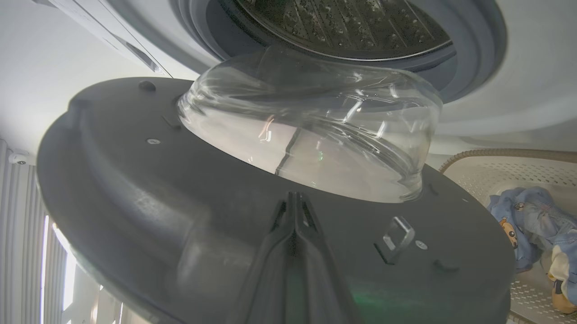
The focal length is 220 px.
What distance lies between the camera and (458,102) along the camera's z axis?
0.963 ft

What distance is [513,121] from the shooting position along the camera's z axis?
0.278 m

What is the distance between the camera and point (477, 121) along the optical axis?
0.313m

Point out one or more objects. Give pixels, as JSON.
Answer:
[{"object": "glass bowl", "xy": [315, 135]}, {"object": "steel drum", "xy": [352, 22]}]

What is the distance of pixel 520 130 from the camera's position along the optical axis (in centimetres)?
28.7
